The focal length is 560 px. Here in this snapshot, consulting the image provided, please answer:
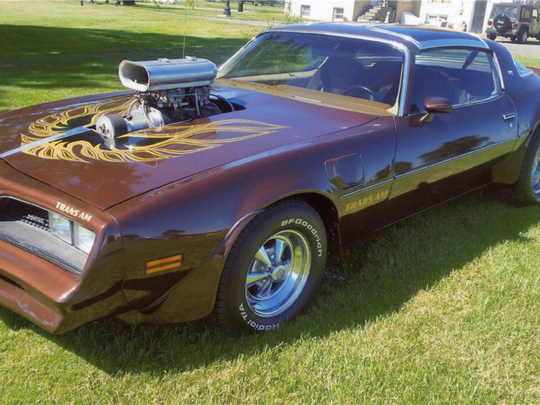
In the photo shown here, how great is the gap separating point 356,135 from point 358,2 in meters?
31.9

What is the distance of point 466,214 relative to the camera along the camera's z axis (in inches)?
173

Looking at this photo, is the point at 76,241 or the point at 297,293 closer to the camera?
the point at 76,241

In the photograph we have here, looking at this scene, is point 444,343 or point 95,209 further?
point 444,343

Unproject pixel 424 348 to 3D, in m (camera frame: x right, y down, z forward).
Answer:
(0.76, 0.72, 2.74)

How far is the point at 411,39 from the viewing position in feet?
12.0

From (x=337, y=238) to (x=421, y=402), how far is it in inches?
37.0

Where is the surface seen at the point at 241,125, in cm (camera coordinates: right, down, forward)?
(-15, -41, 300)

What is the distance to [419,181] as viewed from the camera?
134 inches

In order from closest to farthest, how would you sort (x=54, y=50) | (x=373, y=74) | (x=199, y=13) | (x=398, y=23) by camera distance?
1. (x=373, y=74)
2. (x=398, y=23)
3. (x=54, y=50)
4. (x=199, y=13)

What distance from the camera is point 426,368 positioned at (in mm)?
2594

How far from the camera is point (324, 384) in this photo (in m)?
2.45

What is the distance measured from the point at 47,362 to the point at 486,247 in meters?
2.87

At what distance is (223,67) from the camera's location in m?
4.24

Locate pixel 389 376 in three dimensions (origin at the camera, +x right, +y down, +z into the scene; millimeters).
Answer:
(539, 783, 2526)

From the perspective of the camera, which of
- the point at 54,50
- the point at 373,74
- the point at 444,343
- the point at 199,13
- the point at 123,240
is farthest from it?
the point at 199,13

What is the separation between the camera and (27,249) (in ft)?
7.55

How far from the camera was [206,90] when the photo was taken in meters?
3.31

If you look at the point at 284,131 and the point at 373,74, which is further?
the point at 373,74

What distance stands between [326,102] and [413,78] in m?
0.56

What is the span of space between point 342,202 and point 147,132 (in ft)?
3.58

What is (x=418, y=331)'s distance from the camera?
2880 millimetres

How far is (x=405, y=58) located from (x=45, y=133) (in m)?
2.18
